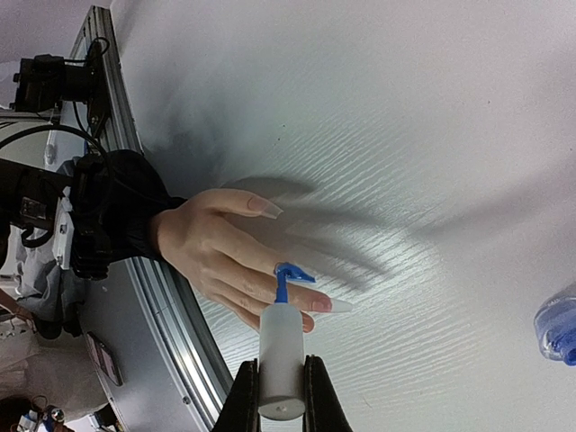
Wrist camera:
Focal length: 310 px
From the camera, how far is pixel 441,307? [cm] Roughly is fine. Around 17 cm
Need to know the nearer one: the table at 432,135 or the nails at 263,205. The table
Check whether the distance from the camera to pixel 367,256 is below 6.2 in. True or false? False
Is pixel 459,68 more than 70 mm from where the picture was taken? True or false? True
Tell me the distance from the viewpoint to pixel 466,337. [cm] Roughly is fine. Around 16 cm
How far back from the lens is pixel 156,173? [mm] Around 338 mm
